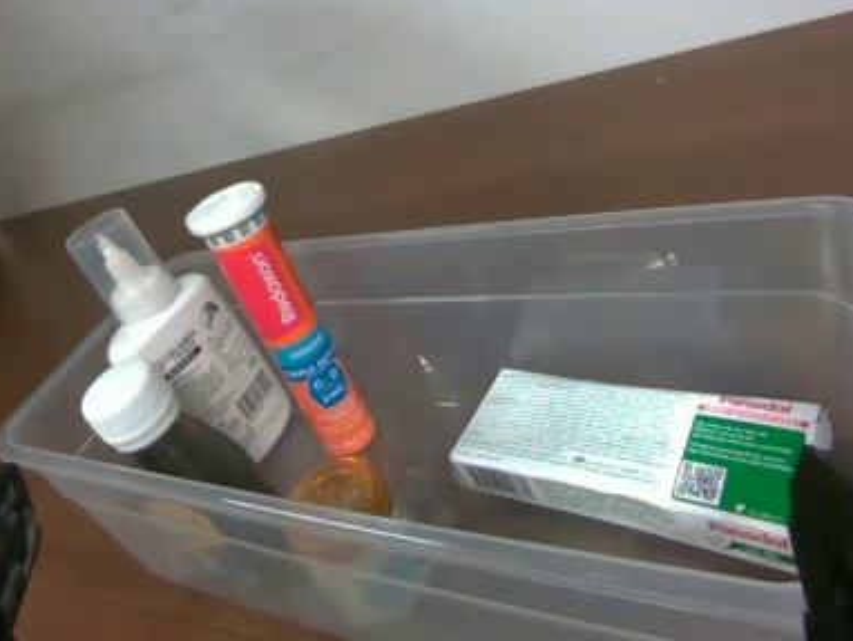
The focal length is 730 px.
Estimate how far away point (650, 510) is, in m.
0.235
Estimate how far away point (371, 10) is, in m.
0.648
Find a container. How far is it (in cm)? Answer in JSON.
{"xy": [738, 298], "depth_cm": 25.1}
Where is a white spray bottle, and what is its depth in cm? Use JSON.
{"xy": [181, 331], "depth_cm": 33.5}
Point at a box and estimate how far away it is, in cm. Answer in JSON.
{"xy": [659, 461], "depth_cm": 24.1}
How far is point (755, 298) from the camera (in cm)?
24.6
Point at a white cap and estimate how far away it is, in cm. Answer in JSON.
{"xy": [128, 403], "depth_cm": 25.8}
